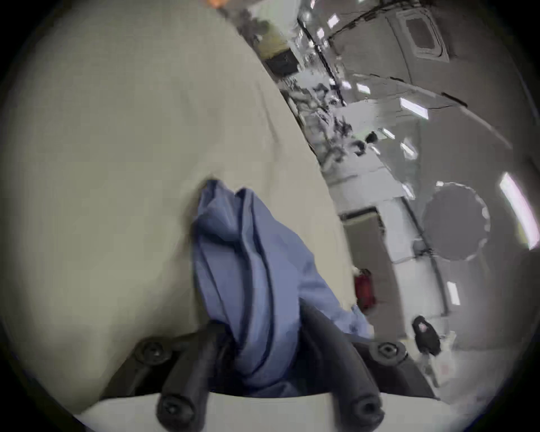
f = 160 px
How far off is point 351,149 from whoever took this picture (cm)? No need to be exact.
The camera is 224 centimeters from point 351,149.
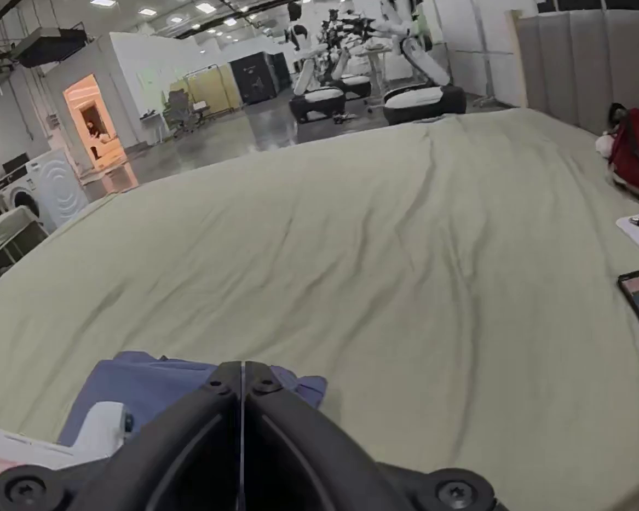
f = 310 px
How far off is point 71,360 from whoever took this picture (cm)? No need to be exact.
The camera is 34 centimeters from point 71,360.
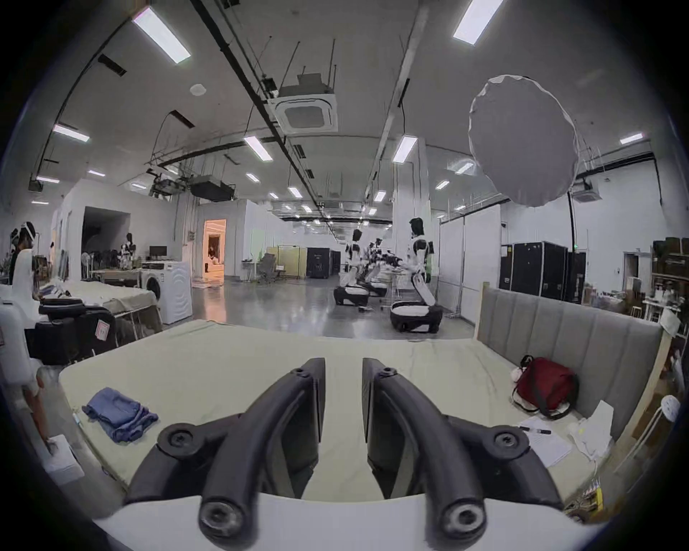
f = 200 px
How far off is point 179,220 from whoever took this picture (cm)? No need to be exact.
The camera is 587 centimeters from point 179,220.
